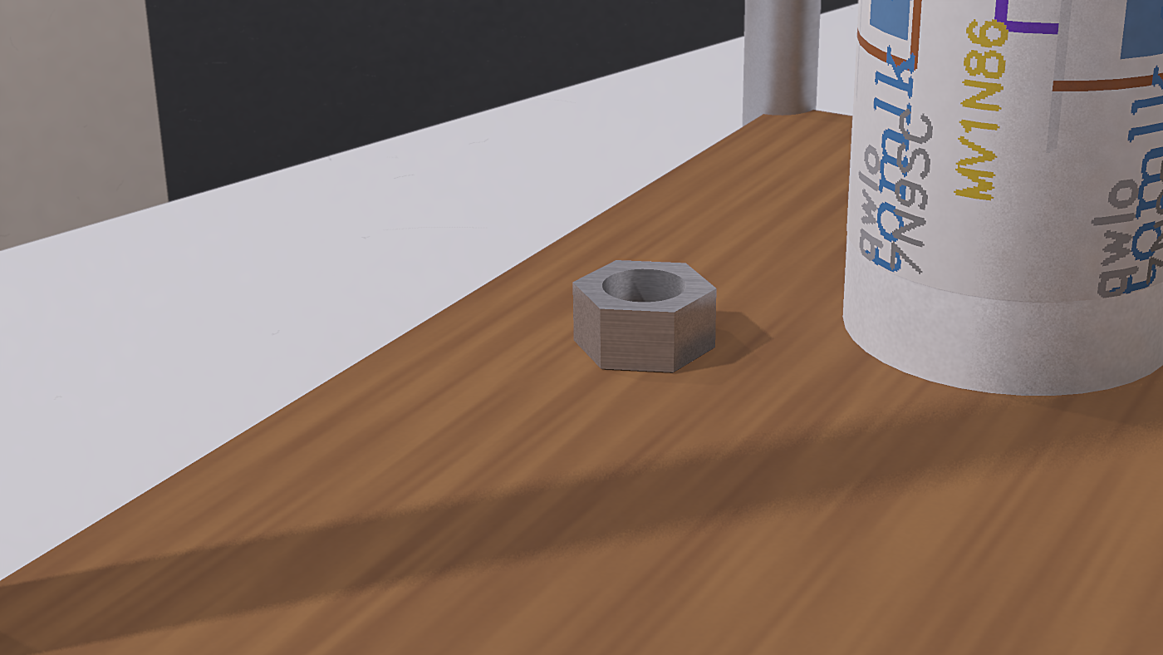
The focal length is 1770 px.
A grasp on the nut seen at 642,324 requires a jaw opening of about 2.2 centimeters.
